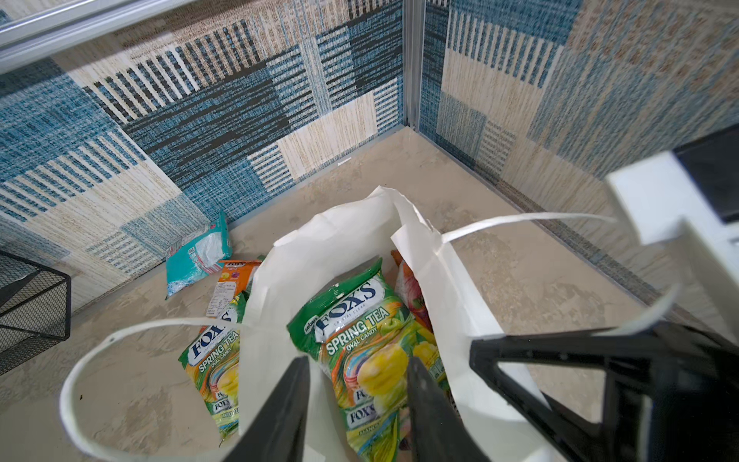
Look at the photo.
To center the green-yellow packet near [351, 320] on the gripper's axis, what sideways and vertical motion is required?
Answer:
Left by 7 mm and down by 118 mm
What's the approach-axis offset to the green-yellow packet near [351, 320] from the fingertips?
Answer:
Around 137 mm
